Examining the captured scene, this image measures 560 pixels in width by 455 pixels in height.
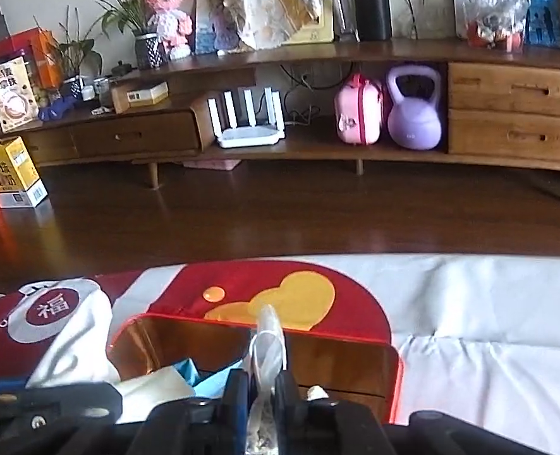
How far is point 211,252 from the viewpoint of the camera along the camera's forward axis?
1434 millimetres

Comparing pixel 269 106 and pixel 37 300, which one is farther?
pixel 269 106

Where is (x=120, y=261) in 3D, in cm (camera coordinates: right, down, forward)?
(-51.7, 10.5, 146.7)

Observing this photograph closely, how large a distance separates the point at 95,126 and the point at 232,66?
2.040ft

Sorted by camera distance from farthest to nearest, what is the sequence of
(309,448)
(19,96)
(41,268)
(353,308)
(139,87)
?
(19,96) → (139,87) → (41,268) → (353,308) → (309,448)

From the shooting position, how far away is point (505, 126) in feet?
4.257

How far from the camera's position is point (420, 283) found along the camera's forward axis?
1.285 ft

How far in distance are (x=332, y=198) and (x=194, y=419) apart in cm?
151.5

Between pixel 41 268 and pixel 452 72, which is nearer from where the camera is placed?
pixel 452 72

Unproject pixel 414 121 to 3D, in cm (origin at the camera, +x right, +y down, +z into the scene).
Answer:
(41.8, -33.3, 140.0)

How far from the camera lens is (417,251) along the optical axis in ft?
4.255

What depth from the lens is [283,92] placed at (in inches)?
69.71

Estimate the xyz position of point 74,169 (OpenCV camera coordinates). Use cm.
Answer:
(-101.4, -30.3, 218.0)

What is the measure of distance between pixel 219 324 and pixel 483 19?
138.6 centimetres

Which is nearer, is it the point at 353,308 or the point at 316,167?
the point at 353,308

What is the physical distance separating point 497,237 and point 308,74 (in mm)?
937

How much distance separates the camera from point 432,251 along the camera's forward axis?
50.73 inches

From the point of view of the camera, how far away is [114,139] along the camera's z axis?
1.743 meters

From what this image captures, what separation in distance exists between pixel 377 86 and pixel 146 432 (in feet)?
4.940

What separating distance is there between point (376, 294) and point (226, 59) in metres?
1.375

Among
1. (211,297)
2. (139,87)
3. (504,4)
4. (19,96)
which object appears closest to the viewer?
(211,297)

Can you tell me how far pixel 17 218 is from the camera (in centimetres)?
187.0

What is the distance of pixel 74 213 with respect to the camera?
70.78 inches
